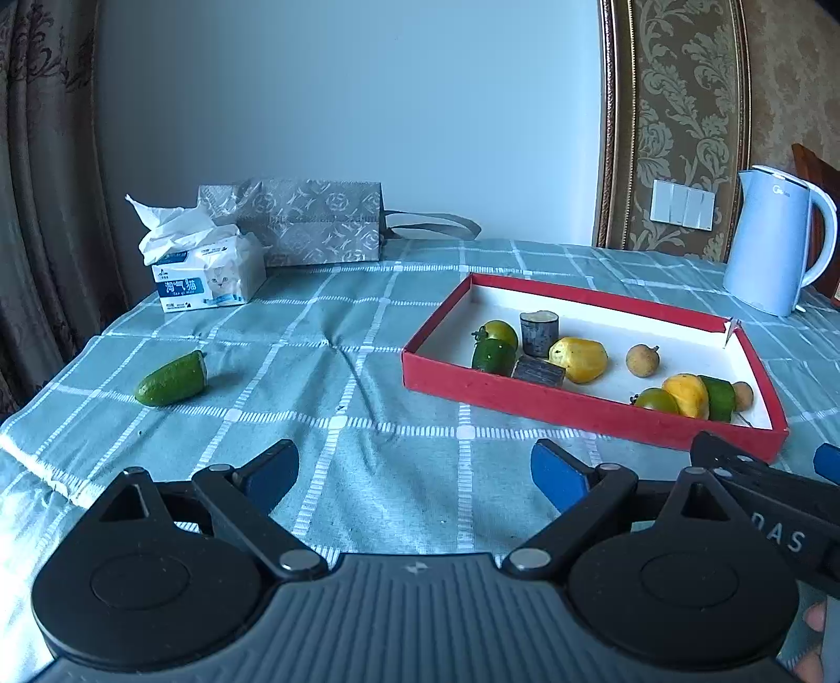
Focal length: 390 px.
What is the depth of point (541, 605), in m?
0.049
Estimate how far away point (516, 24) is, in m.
0.565
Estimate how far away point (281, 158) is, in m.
0.756
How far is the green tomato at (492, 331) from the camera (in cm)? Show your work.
True span ≈ 3.3 cm
Opposite edges: (478, 329), (517, 337)
Apparent span = √((517 - 478)² + (337 - 329)²) = 40 px
Depth = focal length × true span / apparent span = 390 × 3.3 / 40 = 32.2 cm
